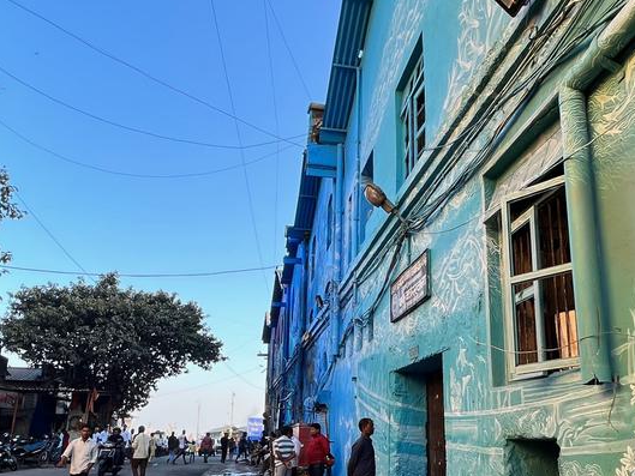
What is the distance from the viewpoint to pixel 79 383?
31.5 m

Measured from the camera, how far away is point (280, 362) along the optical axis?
31.3m

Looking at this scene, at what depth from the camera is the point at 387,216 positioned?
926 cm

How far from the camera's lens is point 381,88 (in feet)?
35.0

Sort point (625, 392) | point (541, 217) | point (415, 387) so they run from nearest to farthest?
1. point (625, 392)
2. point (541, 217)
3. point (415, 387)

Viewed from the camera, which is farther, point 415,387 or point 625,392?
point 415,387

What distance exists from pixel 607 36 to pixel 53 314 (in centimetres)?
3026

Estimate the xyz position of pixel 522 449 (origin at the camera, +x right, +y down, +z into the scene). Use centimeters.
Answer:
(170, 175, 467)

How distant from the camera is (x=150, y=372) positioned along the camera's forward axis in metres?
32.8

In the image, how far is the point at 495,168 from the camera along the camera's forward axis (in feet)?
17.6

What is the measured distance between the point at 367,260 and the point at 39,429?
3111cm

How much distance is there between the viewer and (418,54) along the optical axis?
8841mm

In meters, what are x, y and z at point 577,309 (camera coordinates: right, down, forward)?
(1.64, 0.46, 3.61)

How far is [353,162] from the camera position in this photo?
42.3 ft

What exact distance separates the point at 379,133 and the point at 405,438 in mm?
5180

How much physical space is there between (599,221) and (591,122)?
27.7 inches

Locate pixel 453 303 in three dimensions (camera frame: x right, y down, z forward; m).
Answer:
(1.45, 0.72, 6.15)

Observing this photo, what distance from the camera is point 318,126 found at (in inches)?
631

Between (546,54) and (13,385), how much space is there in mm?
34695

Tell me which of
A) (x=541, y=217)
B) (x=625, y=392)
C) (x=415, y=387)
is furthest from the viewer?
(x=415, y=387)

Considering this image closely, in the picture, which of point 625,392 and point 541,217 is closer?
point 625,392

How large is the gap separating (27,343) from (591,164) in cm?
3057
